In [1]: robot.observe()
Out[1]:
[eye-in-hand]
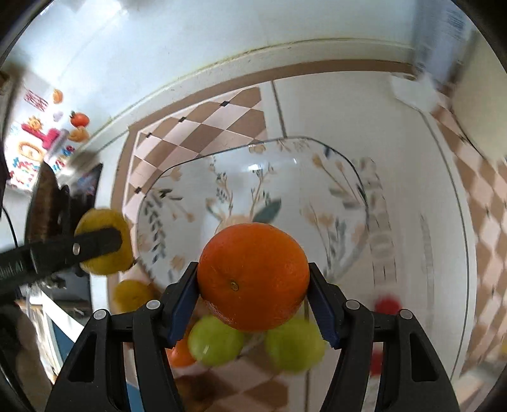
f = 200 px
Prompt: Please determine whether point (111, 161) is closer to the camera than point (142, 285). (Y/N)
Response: N

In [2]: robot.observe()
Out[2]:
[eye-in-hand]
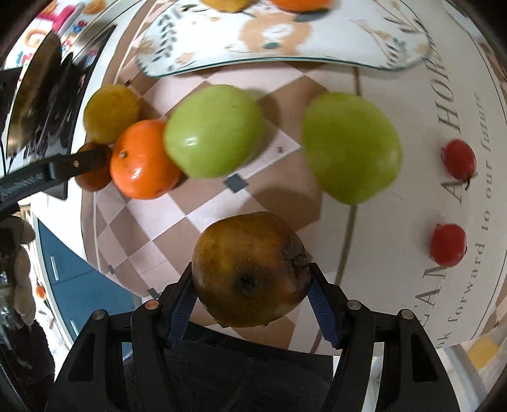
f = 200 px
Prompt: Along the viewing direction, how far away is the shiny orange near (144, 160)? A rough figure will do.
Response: 0.11 m

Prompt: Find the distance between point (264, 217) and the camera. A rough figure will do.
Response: 0.10 m

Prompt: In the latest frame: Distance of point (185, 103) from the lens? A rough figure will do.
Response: 0.09 m

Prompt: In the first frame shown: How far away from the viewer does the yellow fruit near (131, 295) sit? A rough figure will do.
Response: 0.19 m

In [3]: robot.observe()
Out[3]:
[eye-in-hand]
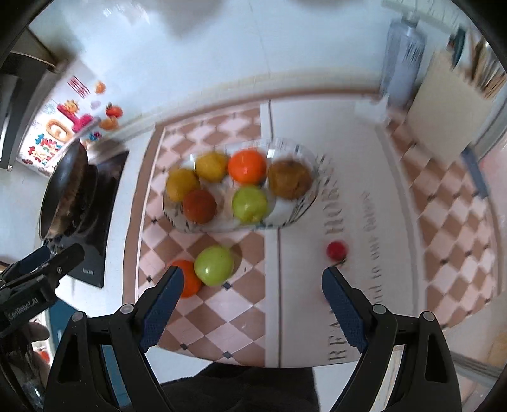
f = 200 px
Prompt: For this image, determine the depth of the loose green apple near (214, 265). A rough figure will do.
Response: 0.26 m

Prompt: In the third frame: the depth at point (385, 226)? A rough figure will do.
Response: 0.26 m

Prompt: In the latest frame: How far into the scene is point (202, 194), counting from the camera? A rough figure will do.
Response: 0.30 m

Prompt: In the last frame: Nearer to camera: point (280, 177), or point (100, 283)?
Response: point (280, 177)

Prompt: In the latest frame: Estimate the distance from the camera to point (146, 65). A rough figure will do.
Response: 0.30 m

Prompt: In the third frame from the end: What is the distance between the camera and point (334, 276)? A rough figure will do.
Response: 0.15 m

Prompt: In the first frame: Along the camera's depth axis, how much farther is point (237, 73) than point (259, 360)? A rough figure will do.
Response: 0.10 m

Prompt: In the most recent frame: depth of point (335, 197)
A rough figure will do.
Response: 0.30 m

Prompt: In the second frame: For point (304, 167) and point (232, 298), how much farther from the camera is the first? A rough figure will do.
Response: 0.04 m

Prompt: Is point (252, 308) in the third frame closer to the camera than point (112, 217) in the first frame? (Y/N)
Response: N

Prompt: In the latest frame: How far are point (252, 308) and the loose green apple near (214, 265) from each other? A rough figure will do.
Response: 0.09 m

